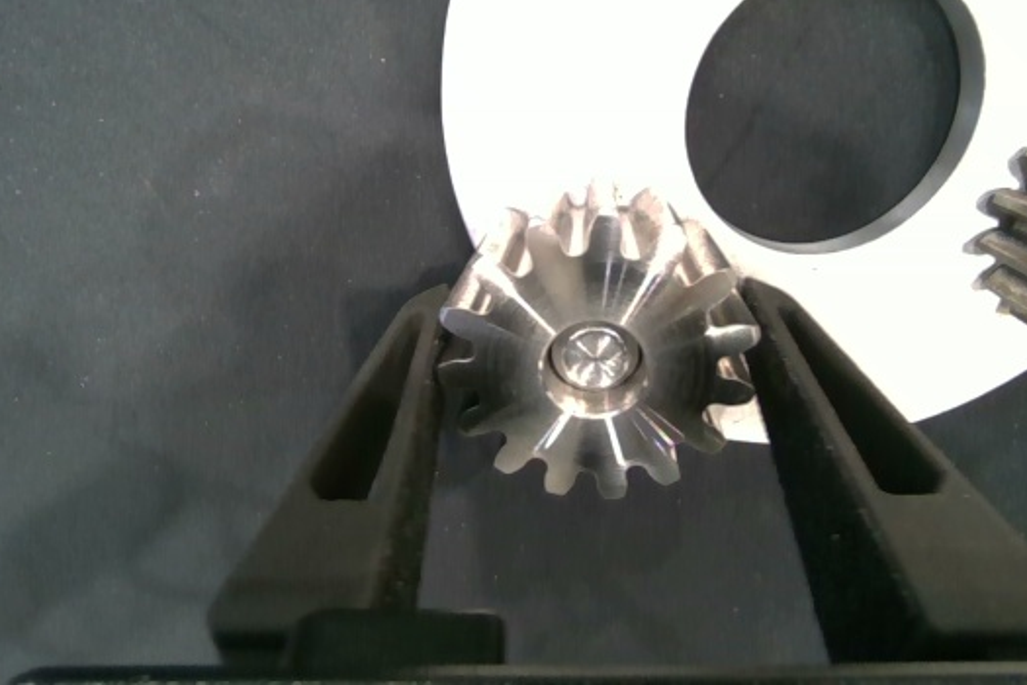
Query: For my lab report, what is the width of the object at (597,365)? In centimetres, please.
Result: 4.7 centimeters
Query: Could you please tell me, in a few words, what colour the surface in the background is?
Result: Dark grey
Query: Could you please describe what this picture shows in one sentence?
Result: Two black gripper fingers are on either side of a shiny metal gear, with a white disc with a large round hole and part of another gear behind it on a dark surface.
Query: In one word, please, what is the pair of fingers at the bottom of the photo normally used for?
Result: Grasping
